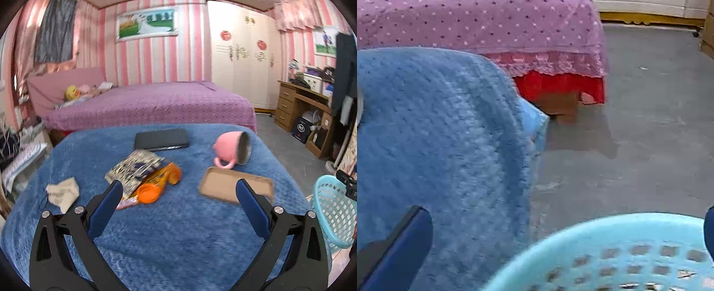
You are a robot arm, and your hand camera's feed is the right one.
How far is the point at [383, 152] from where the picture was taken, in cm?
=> I'd estimate 27.2 cm.
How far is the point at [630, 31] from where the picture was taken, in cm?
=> I'd estimate 221.8 cm.
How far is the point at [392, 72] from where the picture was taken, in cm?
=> I'd estimate 38.0 cm.
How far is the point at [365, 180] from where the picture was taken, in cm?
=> I'd estimate 24.5 cm.
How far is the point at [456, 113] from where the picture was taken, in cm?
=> I'd estimate 34.8 cm.
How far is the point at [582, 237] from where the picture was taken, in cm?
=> I'd estimate 21.9 cm.
